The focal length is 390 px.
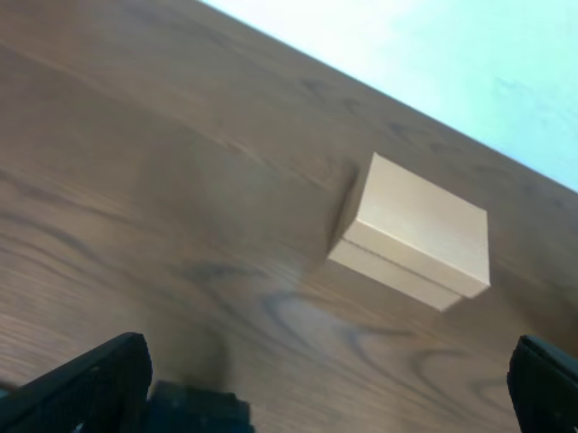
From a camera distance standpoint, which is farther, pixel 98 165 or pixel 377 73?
pixel 377 73

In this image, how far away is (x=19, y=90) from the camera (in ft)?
1.831

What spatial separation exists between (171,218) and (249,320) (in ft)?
0.545

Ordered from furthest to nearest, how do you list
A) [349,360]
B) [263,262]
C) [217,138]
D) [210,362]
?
1. [217,138]
2. [263,262]
3. [349,360]
4. [210,362]

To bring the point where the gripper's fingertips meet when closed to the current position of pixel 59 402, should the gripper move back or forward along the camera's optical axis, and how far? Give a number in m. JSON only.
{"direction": "back", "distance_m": 0.025}

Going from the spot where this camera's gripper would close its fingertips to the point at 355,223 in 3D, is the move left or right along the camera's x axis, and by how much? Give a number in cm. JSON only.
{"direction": "right", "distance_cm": 7.4}

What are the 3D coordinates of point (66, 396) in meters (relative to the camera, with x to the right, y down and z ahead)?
(-0.038, 0.031, 0.071)

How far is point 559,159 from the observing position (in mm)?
845

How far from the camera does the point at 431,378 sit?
494mm

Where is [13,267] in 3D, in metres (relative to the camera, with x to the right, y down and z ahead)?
(-0.283, 0.053, 0.430)

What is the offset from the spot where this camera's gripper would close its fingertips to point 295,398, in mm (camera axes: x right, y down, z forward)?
(-1, 169, 339)

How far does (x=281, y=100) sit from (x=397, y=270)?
0.383 metres

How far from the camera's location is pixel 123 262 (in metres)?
0.465

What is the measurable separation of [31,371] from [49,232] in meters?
0.150

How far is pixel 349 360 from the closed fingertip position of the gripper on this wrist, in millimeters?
414

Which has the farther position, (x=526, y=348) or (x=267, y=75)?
(x=267, y=75)

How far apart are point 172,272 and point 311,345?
0.187 metres

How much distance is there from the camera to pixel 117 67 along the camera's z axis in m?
0.639

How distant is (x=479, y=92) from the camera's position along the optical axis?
787mm

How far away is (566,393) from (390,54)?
82.2 centimetres

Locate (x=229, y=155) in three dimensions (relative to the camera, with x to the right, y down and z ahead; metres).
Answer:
(-0.089, -0.092, 0.605)

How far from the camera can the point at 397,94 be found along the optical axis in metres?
0.843

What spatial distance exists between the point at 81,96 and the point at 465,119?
28.99 inches

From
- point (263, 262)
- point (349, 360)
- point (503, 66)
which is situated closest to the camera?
point (349, 360)

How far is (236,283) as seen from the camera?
1.613 feet

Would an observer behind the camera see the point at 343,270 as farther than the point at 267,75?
No

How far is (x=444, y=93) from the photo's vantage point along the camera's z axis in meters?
0.810
